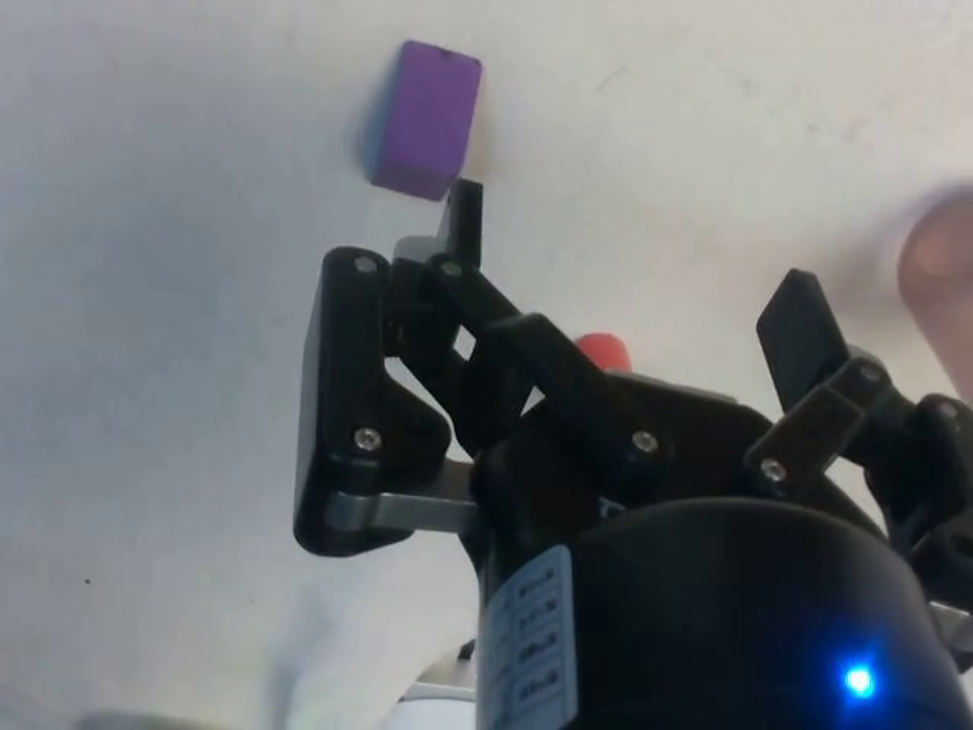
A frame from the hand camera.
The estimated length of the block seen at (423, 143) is 54 millimeters.
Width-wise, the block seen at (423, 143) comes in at 29 millimeters.
